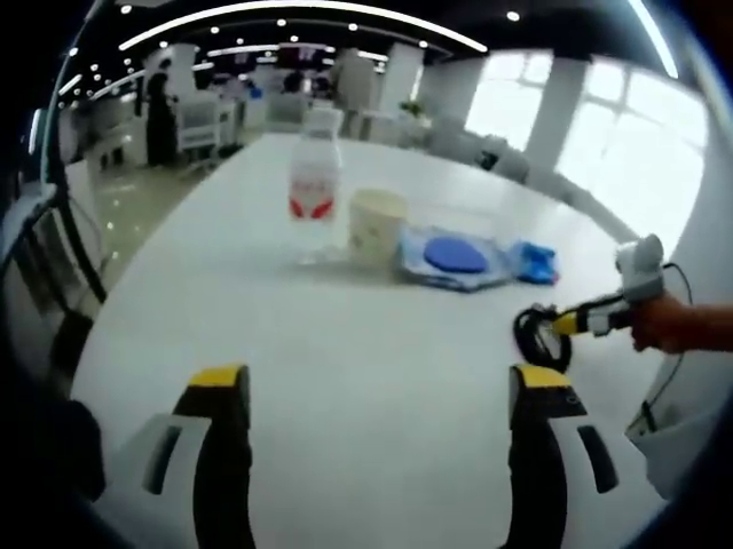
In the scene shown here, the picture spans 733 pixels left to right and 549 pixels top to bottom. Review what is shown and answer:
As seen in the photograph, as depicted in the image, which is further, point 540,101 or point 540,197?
point 540,101

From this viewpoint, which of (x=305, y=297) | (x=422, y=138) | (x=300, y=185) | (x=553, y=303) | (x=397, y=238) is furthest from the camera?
(x=422, y=138)

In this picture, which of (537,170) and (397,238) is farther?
(537,170)

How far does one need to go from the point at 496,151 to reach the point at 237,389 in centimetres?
302.0

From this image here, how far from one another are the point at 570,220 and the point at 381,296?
4.292 ft

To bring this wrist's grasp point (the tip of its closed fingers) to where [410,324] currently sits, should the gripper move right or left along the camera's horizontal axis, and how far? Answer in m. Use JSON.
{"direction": "right", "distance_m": 0.038}

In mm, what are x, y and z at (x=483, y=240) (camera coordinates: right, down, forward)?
(190, -51, 400)

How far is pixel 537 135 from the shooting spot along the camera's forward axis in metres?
2.221

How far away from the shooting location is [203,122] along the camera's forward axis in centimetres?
171.8

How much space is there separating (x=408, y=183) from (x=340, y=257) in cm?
38.0

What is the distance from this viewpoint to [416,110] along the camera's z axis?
2895mm

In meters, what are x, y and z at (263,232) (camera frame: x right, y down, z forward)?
(-0.155, -0.051, 0.310)

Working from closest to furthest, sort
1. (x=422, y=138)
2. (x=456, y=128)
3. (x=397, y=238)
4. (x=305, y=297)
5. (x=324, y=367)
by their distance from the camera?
1. (x=324, y=367)
2. (x=305, y=297)
3. (x=397, y=238)
4. (x=456, y=128)
5. (x=422, y=138)

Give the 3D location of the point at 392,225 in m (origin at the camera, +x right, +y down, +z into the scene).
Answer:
(0.017, -0.046, 0.255)

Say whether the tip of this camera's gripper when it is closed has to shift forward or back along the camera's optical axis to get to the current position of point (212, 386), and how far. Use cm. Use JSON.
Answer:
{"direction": "back", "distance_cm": 5.0}

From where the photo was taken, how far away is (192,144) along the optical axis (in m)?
1.789

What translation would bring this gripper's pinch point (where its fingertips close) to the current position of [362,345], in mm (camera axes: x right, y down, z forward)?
(-10, 19, 89)

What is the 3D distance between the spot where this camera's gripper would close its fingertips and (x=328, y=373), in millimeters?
79

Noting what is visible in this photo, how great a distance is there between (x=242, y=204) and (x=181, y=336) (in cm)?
26.3

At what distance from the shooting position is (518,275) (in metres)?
0.352

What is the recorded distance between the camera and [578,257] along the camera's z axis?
0.558 m

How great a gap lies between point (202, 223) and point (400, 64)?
5.752 m

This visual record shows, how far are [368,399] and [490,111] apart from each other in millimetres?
4446

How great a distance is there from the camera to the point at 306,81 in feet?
6.465

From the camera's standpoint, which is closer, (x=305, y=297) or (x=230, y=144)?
(x=305, y=297)

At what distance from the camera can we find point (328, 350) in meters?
0.202

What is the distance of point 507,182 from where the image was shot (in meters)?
1.106
